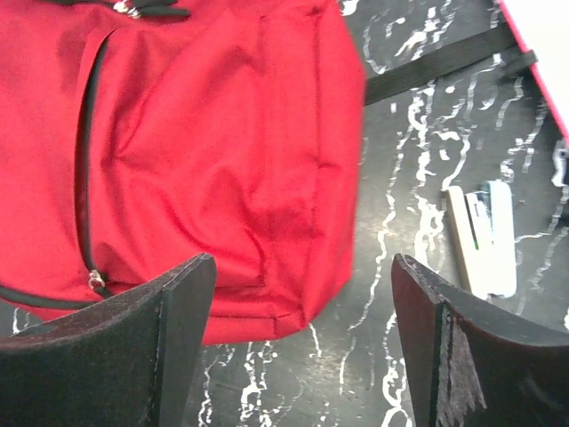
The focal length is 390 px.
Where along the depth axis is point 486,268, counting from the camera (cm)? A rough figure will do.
approx. 32 cm
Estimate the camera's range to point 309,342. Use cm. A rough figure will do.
approx. 37 cm
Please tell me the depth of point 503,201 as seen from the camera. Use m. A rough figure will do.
approx. 0.33 m
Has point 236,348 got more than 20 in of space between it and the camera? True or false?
false
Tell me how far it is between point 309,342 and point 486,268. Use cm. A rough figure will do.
approx. 18 cm
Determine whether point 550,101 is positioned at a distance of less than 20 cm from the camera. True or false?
false
